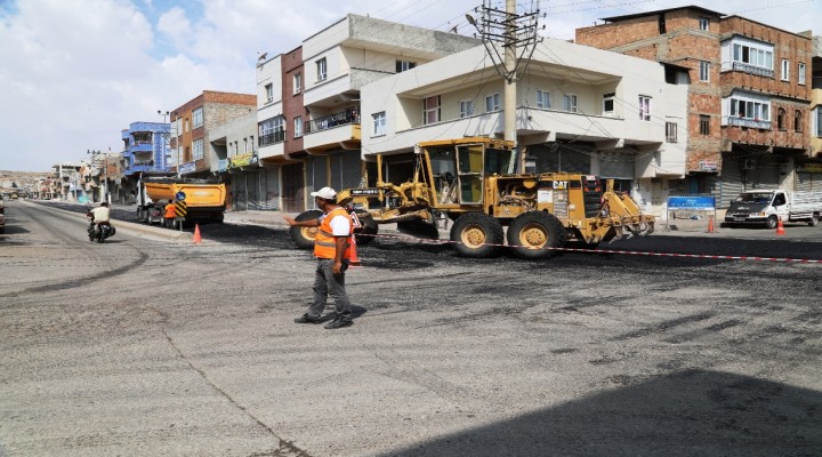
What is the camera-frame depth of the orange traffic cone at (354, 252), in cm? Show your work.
Edge pixels: (351, 234), (358, 265)
Actual span parallel to the image plane ≈ 37.7 cm
Span in pixels = √((358 - 351)² + (265 - 234)²) = 32 px
Focal length ≈ 600 px
Distance = focal length · actual span / span in pixels = 600 · 37.7 / 32 = 706.9 cm
